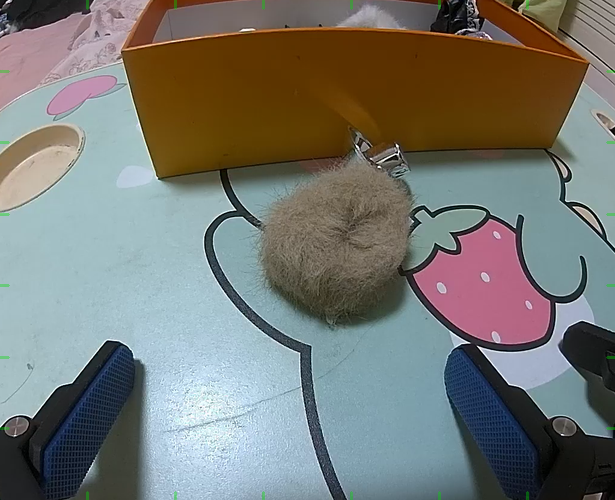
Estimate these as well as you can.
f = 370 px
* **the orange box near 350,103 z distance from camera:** 6 inches
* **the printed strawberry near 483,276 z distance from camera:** 6 inches
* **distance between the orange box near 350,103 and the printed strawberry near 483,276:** 4 inches
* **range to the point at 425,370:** 5 inches
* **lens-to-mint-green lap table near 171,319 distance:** 5 inches
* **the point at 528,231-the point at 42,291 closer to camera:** the point at 42,291
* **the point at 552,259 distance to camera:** 6 inches
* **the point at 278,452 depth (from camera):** 4 inches
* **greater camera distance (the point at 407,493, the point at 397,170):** the point at 397,170
